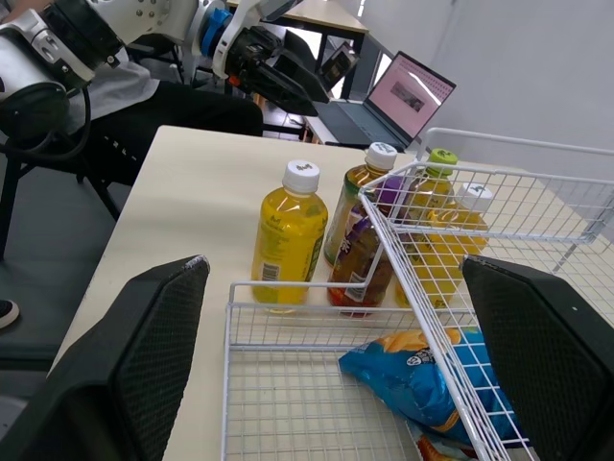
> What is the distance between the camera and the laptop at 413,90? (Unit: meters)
It's 1.112 meters away.
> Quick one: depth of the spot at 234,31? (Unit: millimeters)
The depth is 343 millimeters.
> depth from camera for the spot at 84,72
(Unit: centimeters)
Close to 32.2 centimeters.
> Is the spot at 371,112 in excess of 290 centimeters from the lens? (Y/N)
N
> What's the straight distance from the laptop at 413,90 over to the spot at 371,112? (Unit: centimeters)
Estimated: 15.4 centimeters.
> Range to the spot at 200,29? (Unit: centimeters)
Approximately 35.0 centimeters.
